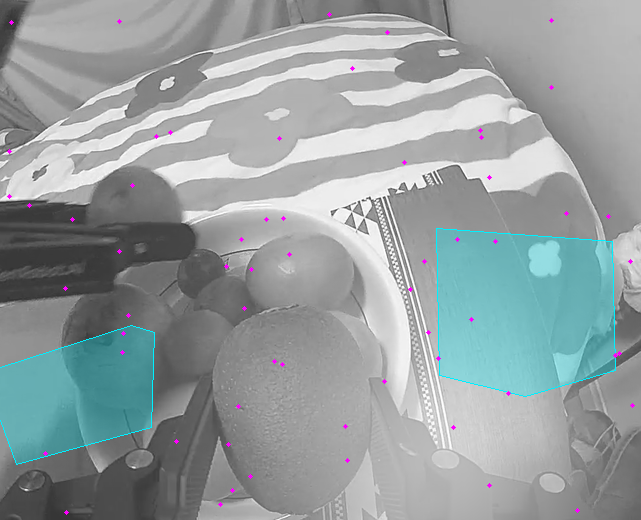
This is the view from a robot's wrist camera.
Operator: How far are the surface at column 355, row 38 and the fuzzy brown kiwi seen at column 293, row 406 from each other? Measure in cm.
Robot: 99.2
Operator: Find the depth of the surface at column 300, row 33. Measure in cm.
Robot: 90.4
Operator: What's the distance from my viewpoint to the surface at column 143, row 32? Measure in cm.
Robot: 111.5
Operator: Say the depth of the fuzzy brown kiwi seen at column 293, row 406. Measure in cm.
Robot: 9.2
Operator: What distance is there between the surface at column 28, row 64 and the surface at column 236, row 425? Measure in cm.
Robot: 172.0
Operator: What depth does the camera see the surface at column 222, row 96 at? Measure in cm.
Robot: 79.8
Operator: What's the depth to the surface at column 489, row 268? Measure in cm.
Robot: 21.6
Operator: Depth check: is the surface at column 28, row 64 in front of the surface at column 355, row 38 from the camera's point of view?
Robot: Nope.
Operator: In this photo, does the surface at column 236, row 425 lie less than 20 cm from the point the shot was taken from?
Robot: Yep.
